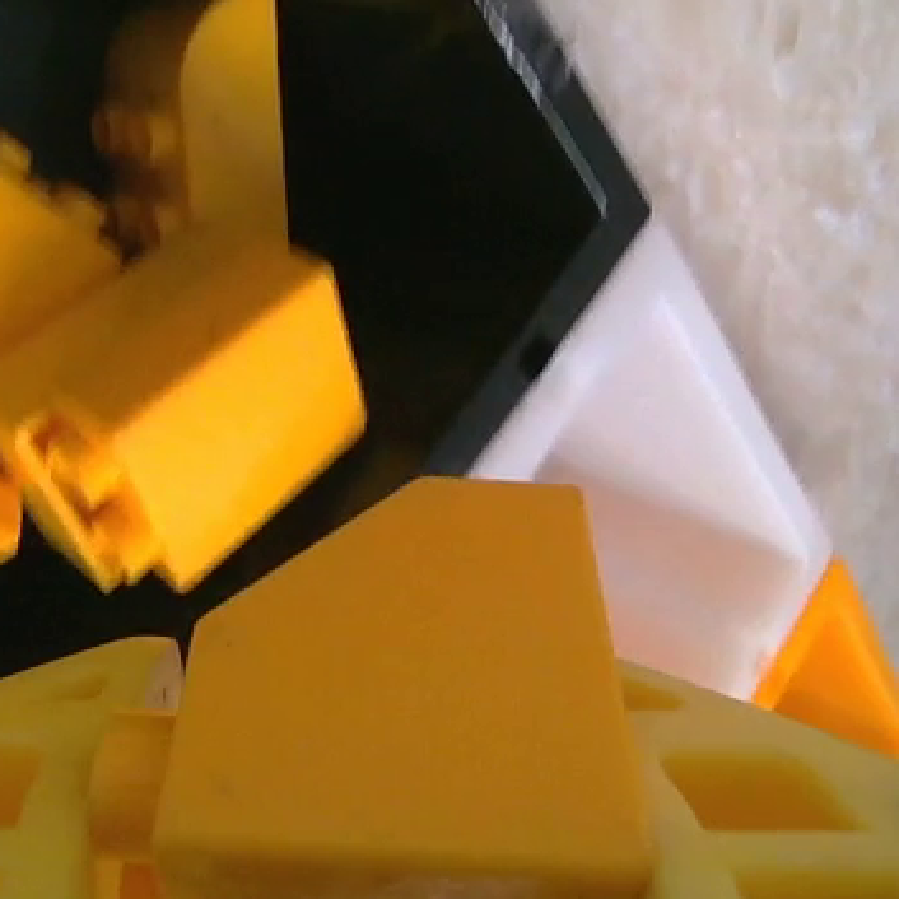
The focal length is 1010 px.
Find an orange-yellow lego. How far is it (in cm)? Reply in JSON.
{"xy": [408, 701], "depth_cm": 6.3}
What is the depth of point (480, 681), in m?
0.07
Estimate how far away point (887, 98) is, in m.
0.36
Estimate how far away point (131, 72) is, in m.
0.17
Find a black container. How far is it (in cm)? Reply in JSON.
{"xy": [520, 146], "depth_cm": 16.1}
